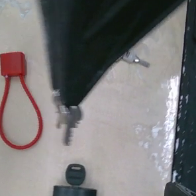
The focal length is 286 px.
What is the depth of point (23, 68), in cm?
40.0
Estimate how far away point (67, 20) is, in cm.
11.2
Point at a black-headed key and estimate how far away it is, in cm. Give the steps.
Position in the image: (75, 173)
Endpoints: (75, 163), (75, 185)
Size in pixels = 185 - 163 = 22 px
Physical size ≈ 2.9 cm
Distance from the camera = focal length * physical size / size in pixels = 286 * 2.9 / 22 = 37.7 cm
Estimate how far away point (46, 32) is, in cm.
12.7
